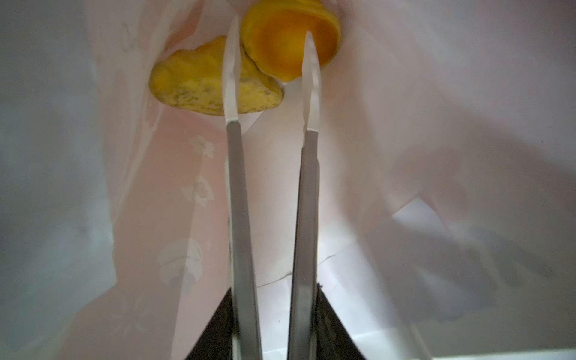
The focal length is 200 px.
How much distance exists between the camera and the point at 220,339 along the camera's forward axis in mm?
65

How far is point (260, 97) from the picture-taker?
20.0 centimetres

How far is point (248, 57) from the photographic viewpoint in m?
0.175

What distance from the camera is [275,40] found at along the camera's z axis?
16.6 centimetres

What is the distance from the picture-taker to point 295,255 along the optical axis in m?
0.091

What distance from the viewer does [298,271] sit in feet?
0.282

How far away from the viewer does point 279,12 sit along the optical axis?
0.493 feet

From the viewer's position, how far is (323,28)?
0.514 feet

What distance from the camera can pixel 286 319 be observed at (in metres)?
0.220
